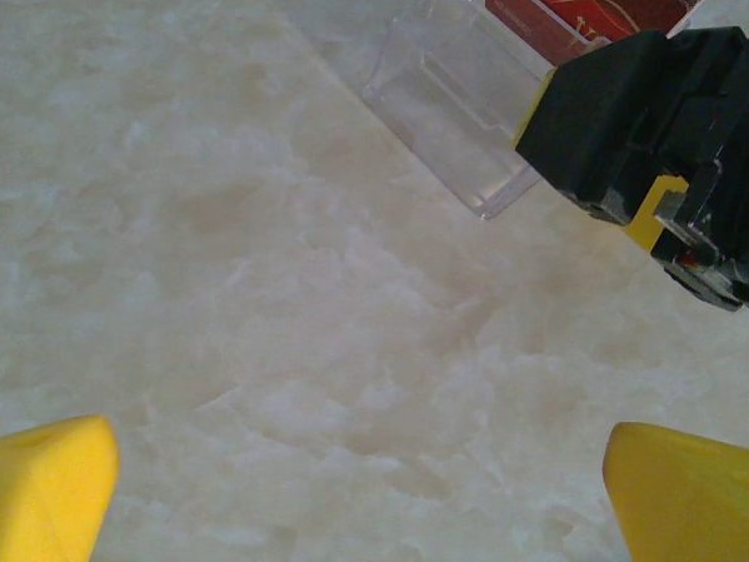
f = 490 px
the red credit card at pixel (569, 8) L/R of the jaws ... right
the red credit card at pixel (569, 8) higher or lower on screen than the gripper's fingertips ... higher
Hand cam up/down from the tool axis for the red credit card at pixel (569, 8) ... up
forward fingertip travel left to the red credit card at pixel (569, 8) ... 20.4 cm
